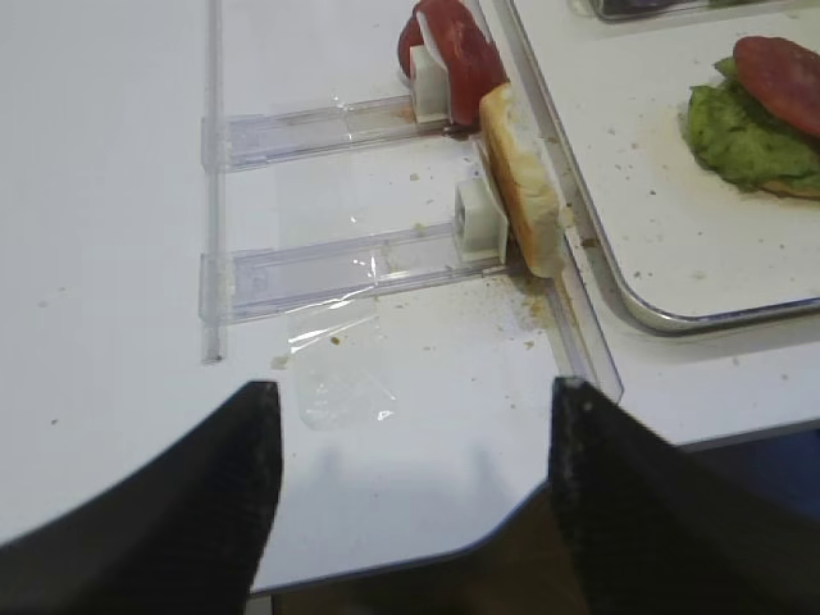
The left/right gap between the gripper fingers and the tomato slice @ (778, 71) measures 191 mm to the right.
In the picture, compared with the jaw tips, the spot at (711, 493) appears lower.
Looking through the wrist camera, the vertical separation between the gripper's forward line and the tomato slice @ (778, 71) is 50 mm up.
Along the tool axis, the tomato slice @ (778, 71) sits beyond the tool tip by 239 mm.
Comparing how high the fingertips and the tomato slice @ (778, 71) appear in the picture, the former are lower.
